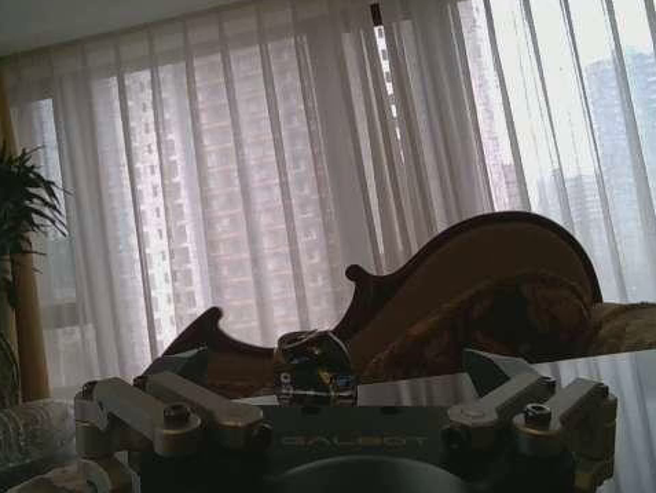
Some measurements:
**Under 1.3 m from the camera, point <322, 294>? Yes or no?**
no

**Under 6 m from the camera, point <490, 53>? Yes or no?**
yes

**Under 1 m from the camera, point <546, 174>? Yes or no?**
no

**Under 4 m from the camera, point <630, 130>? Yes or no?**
yes

